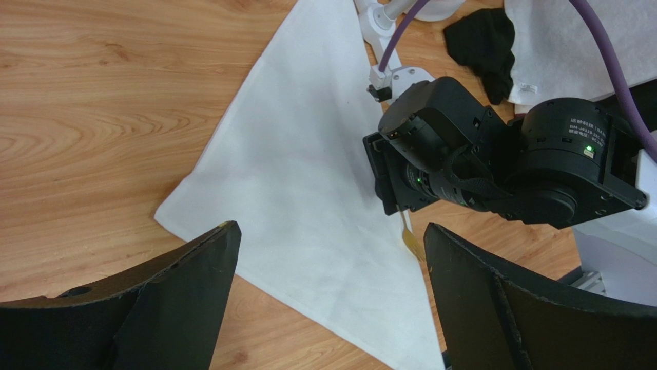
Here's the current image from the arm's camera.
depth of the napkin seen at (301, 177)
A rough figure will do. Roughly 43 centimetres.
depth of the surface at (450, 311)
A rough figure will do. Roughly 12 centimetres.
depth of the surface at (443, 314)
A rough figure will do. Roughly 12 centimetres.
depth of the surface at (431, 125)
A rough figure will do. Roughly 25 centimetres.
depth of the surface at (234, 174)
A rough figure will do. Roughly 39 centimetres.
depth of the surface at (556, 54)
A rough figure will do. Roughly 63 centimetres.
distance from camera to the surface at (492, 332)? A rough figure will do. That's 9 centimetres.
